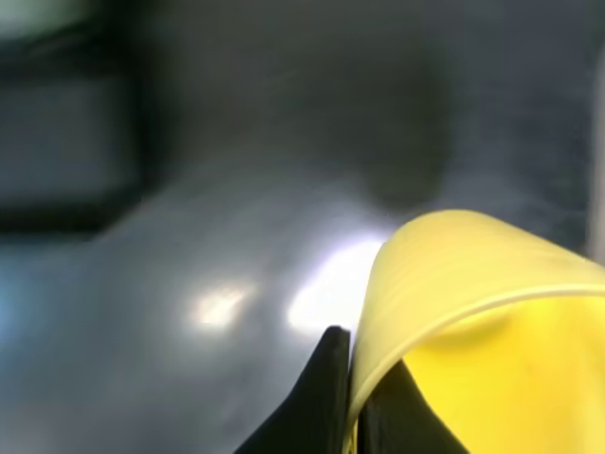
The yellow cup located at x=508, y=341 lies at roughly 13.6 cm from the camera.
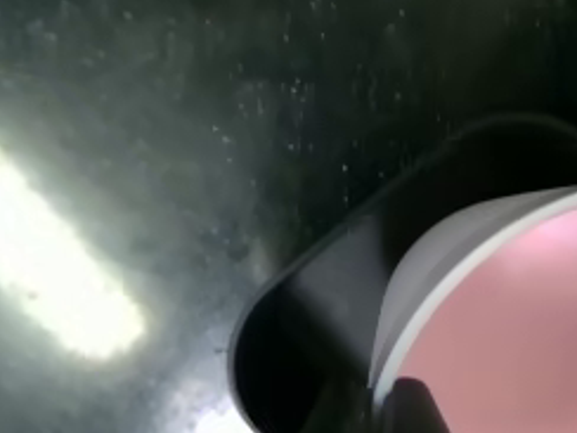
The rack located at x=299, y=308 lies at roughly 19.3 cm from the camera.
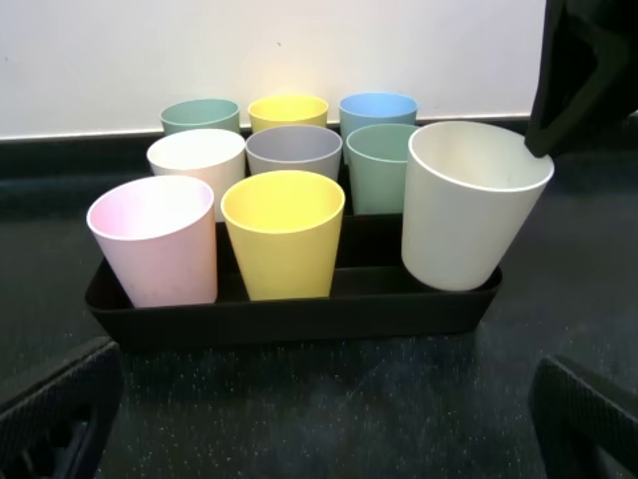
The plain white wall located at x=222, y=55 lies at roughly 46.5 cm from the camera.
